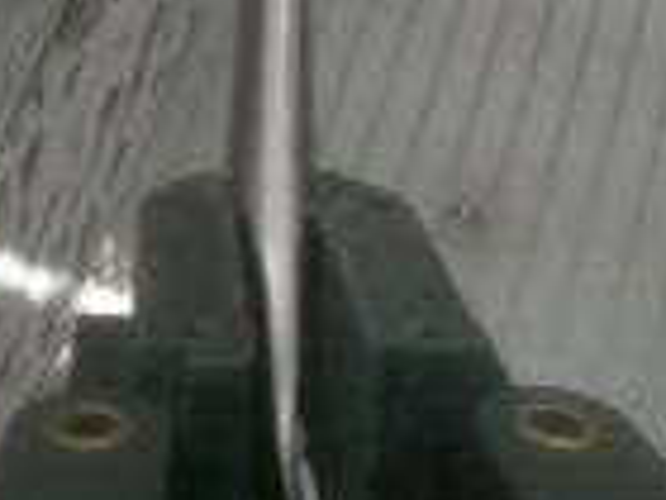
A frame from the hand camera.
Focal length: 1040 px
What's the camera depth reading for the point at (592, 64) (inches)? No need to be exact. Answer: 10in
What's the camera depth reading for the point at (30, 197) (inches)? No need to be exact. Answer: 7in
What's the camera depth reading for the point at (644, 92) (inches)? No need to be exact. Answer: 10in
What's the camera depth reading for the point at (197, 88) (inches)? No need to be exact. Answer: 10in
